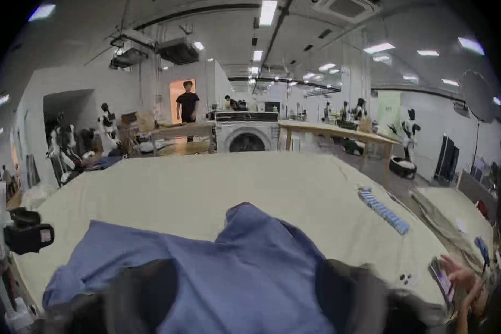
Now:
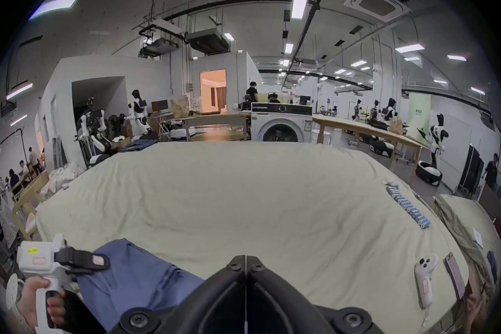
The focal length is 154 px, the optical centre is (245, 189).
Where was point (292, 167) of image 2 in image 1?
[255, 180]
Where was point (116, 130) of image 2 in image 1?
[86, 144]
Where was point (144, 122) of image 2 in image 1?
[113, 136]
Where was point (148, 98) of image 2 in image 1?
[117, 111]
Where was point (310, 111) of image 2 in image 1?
[277, 118]
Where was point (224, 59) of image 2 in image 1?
[193, 68]
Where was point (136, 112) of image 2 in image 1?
[105, 126]
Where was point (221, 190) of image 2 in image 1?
[175, 214]
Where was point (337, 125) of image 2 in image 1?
[306, 129]
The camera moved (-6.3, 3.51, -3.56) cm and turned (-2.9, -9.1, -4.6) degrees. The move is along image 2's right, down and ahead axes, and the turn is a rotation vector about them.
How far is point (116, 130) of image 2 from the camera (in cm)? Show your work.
Match in image 1: (86, 144)
Lens distortion: too large to triangulate
Depth by eye ≈ 323.4 cm
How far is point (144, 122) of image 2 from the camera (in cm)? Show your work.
Match in image 1: (113, 136)
Lens distortion: too large to triangulate
Depth by eye ≈ 310.9 cm
